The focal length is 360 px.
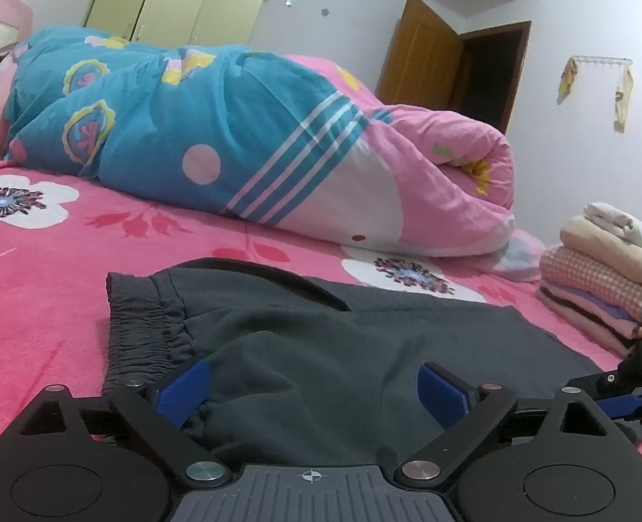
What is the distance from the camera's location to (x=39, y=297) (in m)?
0.199

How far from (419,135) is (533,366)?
533 mm

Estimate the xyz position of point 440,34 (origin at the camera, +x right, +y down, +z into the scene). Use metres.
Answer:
(0.898, -1.702, 2.235)

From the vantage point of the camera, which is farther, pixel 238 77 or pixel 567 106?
pixel 567 106

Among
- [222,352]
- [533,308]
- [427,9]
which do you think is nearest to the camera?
[222,352]

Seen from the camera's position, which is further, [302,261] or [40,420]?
[302,261]

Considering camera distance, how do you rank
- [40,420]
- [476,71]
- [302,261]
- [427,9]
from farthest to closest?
[476,71] > [427,9] > [302,261] > [40,420]

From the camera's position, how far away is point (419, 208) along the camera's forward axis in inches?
21.25

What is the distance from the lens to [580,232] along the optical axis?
1.902ft

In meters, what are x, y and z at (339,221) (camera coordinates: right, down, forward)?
(0.027, -0.058, 0.533)

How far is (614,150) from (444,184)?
4.509 feet

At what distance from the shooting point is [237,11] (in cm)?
174.1

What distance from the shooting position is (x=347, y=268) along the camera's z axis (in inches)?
19.39

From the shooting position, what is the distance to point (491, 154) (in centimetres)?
71.8

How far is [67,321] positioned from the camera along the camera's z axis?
188mm

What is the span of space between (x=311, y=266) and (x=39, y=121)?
1.734 feet

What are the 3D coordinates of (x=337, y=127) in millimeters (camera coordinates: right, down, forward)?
(23, -183, 477)

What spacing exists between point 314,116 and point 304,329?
1.199 ft

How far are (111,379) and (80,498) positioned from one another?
103 mm

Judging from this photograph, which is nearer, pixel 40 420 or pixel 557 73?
pixel 40 420

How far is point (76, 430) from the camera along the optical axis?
6.3cm

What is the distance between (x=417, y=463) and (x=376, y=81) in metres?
2.751

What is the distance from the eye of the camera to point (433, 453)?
2.48 inches
